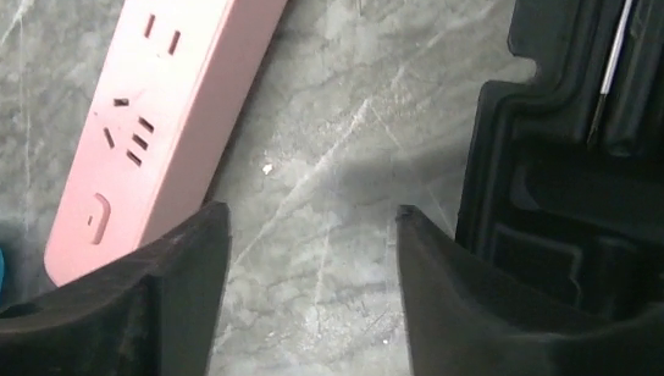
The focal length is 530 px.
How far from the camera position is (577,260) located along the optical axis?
13.8 cm

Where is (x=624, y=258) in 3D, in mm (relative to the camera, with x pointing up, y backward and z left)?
(-18, -137, -75)

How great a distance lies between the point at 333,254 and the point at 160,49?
9.0 centimetres

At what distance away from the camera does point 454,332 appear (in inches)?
3.24

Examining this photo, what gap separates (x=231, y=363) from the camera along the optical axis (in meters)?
0.216

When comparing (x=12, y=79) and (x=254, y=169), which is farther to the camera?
(x=12, y=79)

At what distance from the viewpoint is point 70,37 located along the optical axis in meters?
0.217

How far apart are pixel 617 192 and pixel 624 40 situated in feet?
0.130

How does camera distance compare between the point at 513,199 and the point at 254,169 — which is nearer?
the point at 513,199

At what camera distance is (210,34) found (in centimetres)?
15.4

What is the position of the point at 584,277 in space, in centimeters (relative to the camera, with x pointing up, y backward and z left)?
(-2.3, -13.8, -6.5)

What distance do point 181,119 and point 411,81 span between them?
73mm

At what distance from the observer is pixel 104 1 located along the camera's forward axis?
0.678 ft

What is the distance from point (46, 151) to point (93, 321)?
193 millimetres

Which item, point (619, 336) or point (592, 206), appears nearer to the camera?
point (619, 336)

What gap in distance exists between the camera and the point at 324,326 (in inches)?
7.73

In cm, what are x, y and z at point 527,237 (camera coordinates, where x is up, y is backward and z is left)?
(-1.3, -14.0, -5.1)

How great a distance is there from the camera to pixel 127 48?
0.171 metres

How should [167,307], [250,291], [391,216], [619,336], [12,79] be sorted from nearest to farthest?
[619,336]
[167,307]
[391,216]
[250,291]
[12,79]

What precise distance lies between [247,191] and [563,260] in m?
0.110

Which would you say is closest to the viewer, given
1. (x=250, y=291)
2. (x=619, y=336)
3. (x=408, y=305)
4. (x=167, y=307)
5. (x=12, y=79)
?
(x=619, y=336)

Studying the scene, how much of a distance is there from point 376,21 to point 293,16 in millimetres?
30

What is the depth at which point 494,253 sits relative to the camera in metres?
0.142
